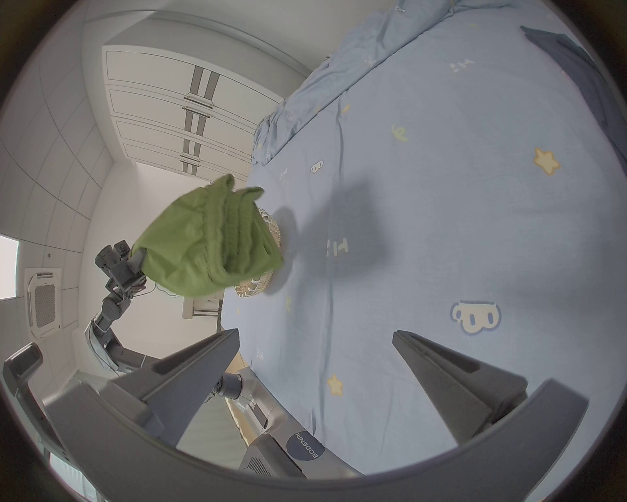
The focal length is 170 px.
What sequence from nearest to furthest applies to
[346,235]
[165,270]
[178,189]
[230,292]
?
[165,270] → [346,235] → [230,292] → [178,189]

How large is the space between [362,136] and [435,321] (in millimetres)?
359

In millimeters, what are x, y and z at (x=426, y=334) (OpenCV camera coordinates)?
(133, 96, 162)

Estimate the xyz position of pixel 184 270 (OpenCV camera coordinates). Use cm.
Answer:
(-18.1, 2.6, 20.3)

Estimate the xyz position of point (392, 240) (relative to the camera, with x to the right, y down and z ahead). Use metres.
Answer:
(0.113, -0.016, 0.225)

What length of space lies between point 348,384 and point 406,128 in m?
0.434

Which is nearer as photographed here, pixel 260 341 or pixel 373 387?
pixel 373 387

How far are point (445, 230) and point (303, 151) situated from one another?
19.63 inches

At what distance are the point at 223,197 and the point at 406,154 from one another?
0.285 m

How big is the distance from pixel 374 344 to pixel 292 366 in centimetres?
22.3

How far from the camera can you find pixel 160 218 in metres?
0.201

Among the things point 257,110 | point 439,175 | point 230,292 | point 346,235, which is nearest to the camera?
point 439,175

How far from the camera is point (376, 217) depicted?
0.254 metres

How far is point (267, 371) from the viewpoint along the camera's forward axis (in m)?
0.413

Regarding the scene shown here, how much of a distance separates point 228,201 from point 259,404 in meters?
0.536

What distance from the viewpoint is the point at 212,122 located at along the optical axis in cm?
106.3

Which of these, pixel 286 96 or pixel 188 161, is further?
pixel 188 161

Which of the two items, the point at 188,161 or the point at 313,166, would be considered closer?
the point at 313,166

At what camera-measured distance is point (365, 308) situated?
23.7 cm

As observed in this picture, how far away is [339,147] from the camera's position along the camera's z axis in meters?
0.361

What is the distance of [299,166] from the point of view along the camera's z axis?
0.514 m

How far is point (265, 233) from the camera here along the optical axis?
0.759ft

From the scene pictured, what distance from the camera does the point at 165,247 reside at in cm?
19.6
